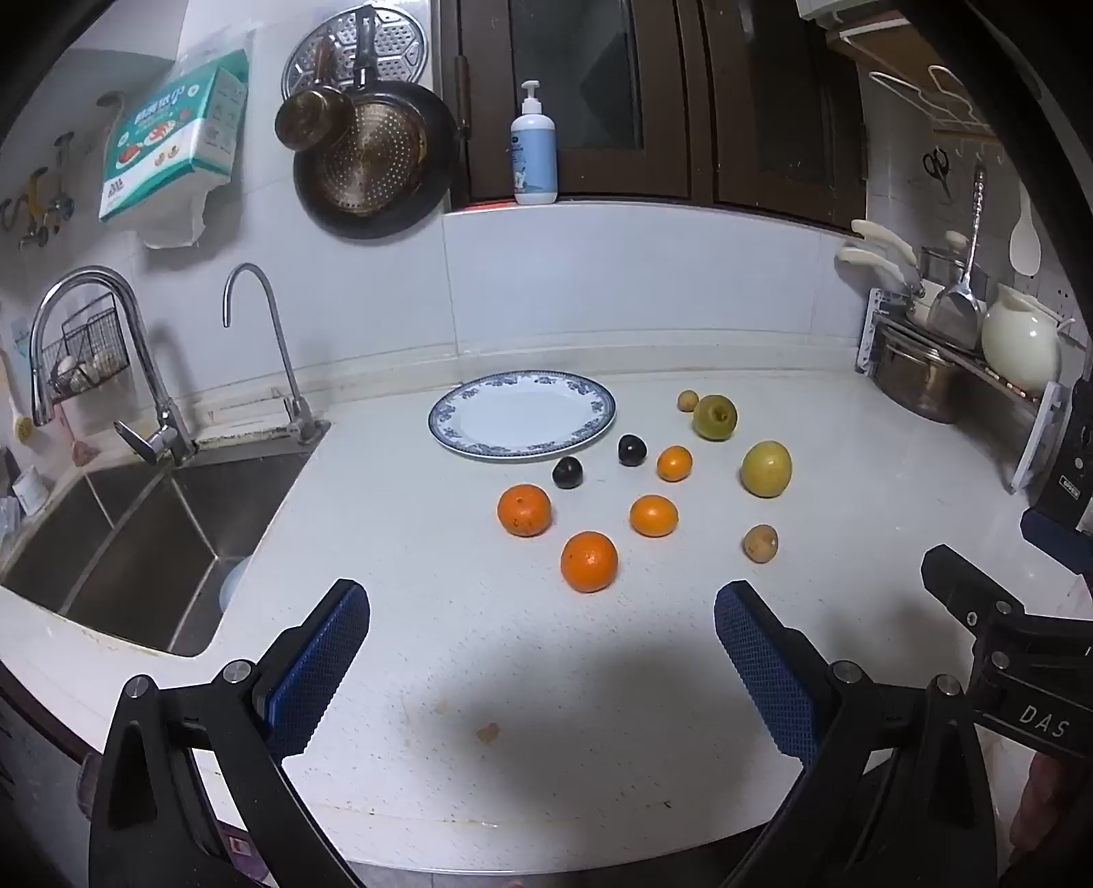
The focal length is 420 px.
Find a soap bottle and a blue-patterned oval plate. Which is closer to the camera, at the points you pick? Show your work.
Soap bottle: at (533, 130), depth ≈ 40.9 cm
Blue-patterned oval plate: at (525, 414), depth ≈ 49.0 cm
Compare the depths: 40.9 < 49.0
Closer: soap bottle
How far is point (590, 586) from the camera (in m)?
0.262
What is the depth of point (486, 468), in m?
0.406
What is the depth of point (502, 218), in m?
0.474
